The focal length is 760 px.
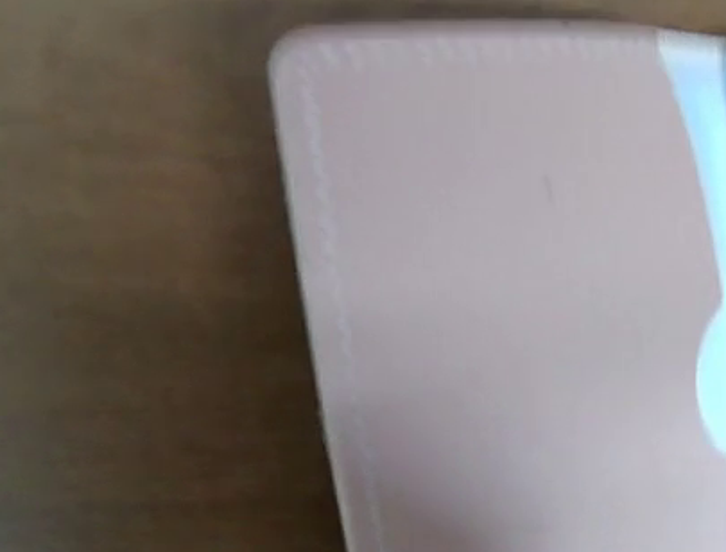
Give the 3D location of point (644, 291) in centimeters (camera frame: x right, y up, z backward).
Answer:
(3.6, -0.2, -9.2)

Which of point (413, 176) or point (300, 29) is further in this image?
point (300, 29)

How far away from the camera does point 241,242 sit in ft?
0.353

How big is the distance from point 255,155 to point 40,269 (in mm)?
36

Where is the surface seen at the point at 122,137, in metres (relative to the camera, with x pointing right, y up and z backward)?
(-0.035, 0.021, -0.107)

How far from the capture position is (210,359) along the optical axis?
106mm

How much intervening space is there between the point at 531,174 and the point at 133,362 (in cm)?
6.1

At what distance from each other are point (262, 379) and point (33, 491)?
0.040 m

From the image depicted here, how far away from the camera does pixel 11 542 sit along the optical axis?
10.3cm

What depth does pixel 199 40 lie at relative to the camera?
108 mm

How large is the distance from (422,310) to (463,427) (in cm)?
1.4

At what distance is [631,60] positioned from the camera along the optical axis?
0.315 ft

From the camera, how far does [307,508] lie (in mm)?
106

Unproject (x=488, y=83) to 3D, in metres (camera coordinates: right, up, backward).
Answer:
(0.015, 0.024, -0.092)

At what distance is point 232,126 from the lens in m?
0.108

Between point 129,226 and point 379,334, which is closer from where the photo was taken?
point 379,334

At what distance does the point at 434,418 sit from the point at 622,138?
0.143 feet

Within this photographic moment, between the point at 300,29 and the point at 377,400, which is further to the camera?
the point at 300,29

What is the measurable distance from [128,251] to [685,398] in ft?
0.262

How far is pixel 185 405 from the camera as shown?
0.348 feet

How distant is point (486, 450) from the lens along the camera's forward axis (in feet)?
0.280
